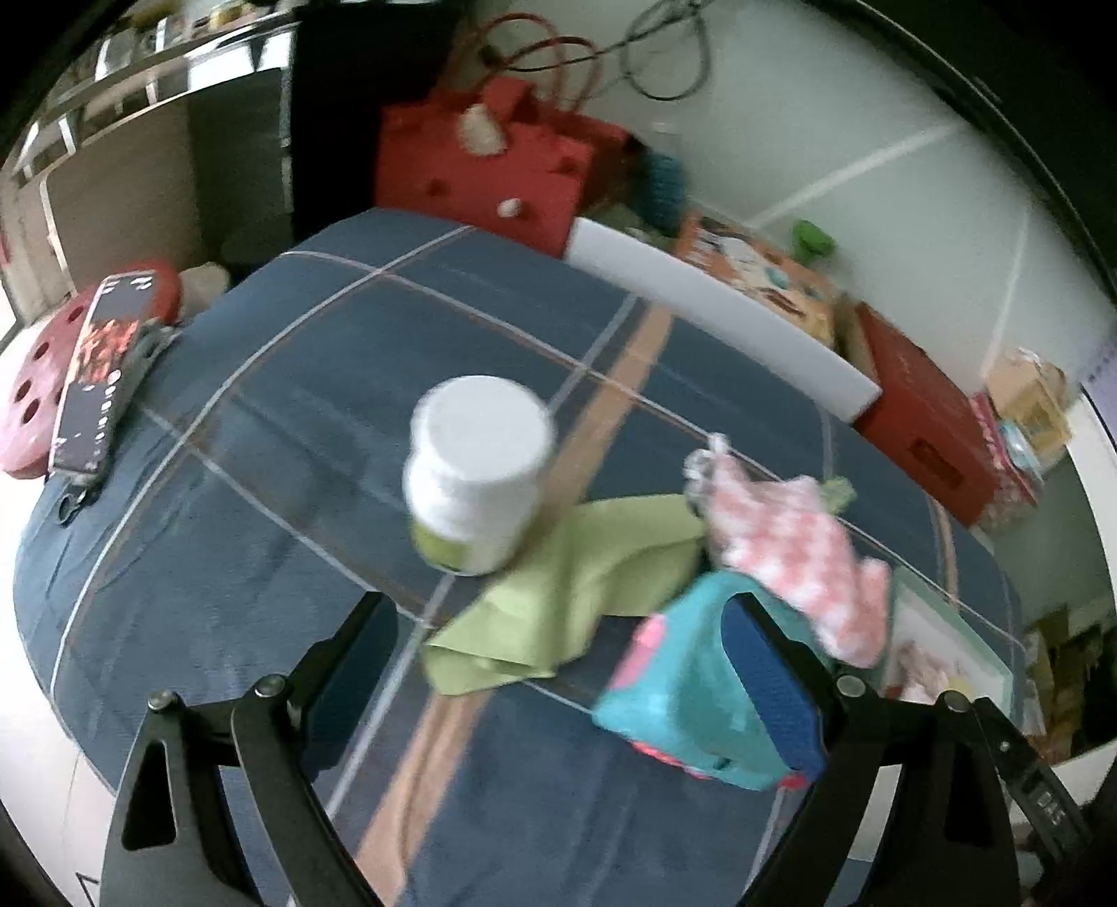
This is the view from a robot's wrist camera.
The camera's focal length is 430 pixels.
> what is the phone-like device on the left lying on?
it's resting on top of a pinkish-red thing with holes in it, at the edge of the table.
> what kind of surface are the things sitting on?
they're on a table covered with a dark blue cloth that has a pattern of light and tan lines.
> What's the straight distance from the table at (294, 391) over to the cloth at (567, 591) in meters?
0.219 m
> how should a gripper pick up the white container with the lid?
grip it gently around the sides and keep it upright as you lift.
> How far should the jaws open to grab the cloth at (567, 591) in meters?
0.059 m
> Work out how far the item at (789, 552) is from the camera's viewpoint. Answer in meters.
0.161 m
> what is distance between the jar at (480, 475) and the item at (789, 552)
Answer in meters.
0.129 m
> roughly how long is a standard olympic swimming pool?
50 metres
